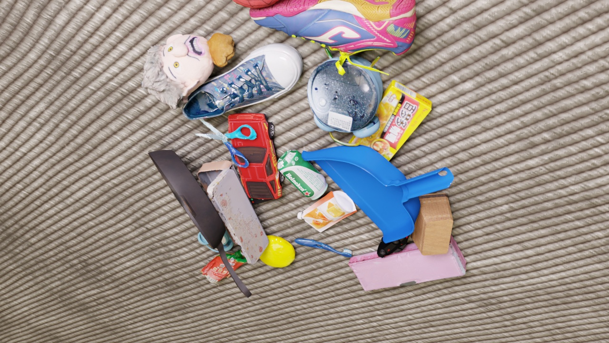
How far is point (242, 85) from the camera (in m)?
0.698
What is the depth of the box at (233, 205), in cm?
91.5
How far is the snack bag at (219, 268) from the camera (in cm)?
107.1
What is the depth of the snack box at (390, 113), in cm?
74.1
